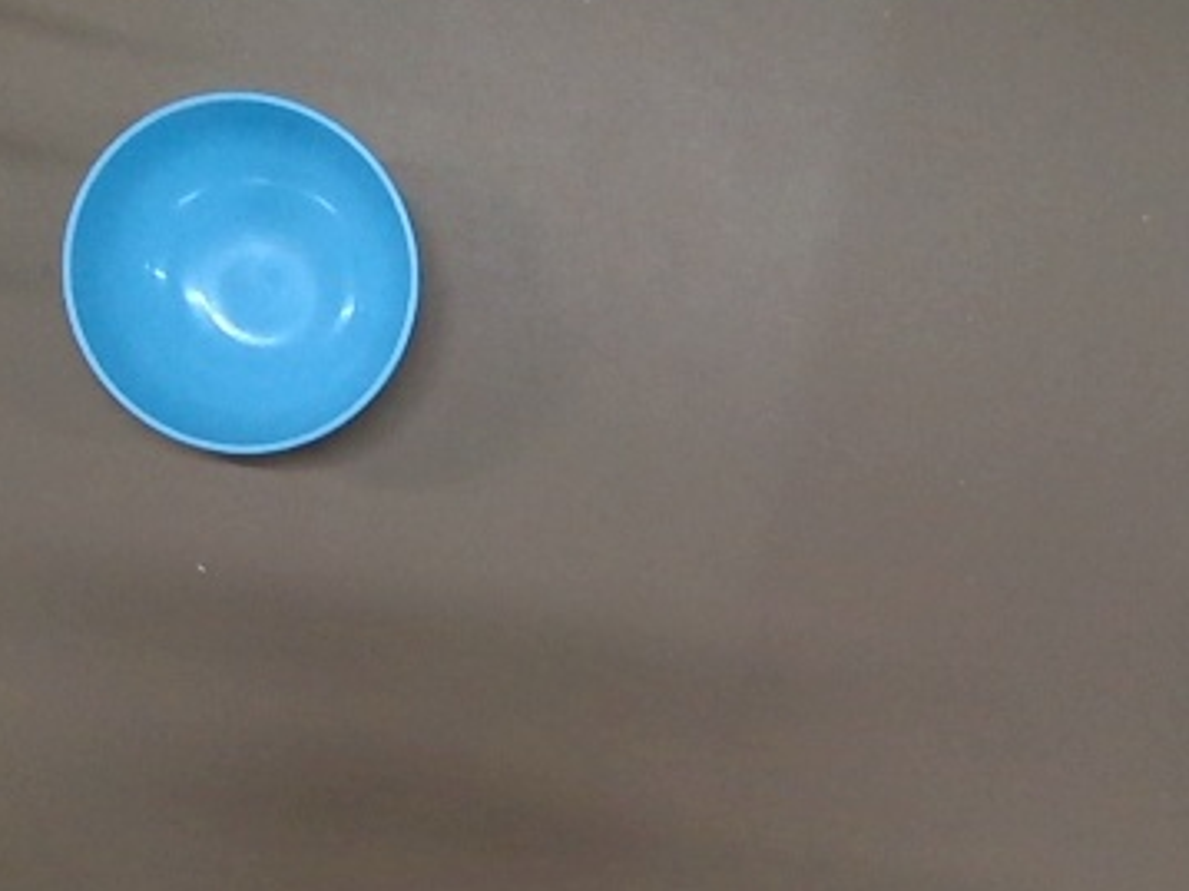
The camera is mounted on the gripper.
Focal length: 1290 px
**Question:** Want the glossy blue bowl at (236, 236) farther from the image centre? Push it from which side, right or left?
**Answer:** right

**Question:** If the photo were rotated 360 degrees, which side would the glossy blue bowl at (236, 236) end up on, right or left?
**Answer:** left

